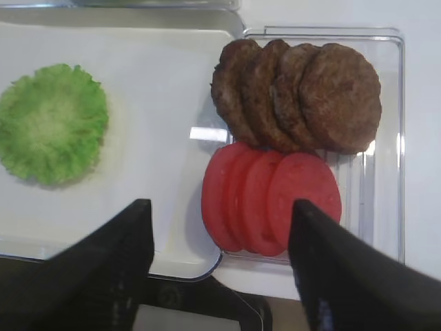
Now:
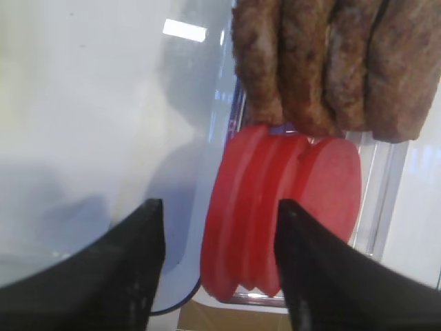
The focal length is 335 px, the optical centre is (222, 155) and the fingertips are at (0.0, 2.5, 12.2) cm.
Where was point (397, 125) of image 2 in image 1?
[329, 135]
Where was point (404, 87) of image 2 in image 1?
[325, 111]
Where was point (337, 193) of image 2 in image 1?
[309, 186]
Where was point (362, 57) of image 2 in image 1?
[292, 98]
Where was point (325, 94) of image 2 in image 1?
[278, 123]
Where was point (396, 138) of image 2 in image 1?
[341, 147]
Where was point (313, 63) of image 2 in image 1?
[260, 104]
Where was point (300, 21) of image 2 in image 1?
[248, 84]
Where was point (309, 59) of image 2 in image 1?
[256, 102]
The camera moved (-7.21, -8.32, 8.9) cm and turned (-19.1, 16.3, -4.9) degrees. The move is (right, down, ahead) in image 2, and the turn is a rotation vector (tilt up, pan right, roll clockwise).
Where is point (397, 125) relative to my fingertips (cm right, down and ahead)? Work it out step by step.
Match in image 1: (329, 135)
Lens distortion: small
Corrected for the turn = (329, 135) rotated by (19.1, -16.3, 4.9) degrees = (240, 25)
Shift in x = 240 - 397 = -157 px
Pixels from centre = 240 - 222 = 18 px
Depth = (focal length · move right - pixels from centre · move ahead) / shift = (335 · (-7.21) - 18 · 8.9) / (-157) = (-2415.35 - 160.2) / (-157) = -2575.55 / (-157) = 16.4 cm
Right of the camera = (x - centre x) · depth / focal length = (397 - 222) · 16.4 / 335 = 8.6 cm
Down from the camera = (y - centre y) · depth / focal length = (125 - 155) · 16.4 / 335 = -1.5 cm
From the fingertips = (right, down, depth) - fingertips = (8.6, -1.5, 16.4) - (0.0, 2.5, 12.2) = (8.6, -4.0, 4.2) cm
Would closing now pinch that exact spot? no
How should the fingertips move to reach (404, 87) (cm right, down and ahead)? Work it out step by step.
Match in image 1: (325, 111)
Lens distortion: small
Corrected for the turn = (325, 111) rotated by (19.1, -16.3, 4.9) degrees = (240, -2)
Shift in x = 240 - 404 = -164 px
Pixels from centre = 240 - 222 = 18 px
Depth = (focal length · move right - pixels from centre · move ahead) / shift = (335 · (-7.21) - 18 · 8.9) / (-164) = (-2415.35 - 160.2) / (-164) = -2575.55 / (-164) = 15.7 cm
Right of the camera ≈ 8.4 cm
Down from the camera ≈ -3.1 cm
From the fingertips = (right, down, depth) - fingertips = (8.4, -3.1, 15.7) - (0.0, 2.5, 12.2) = (8.4, -5.6, 3.5) cm
Would closing now pinch that exact spot? no
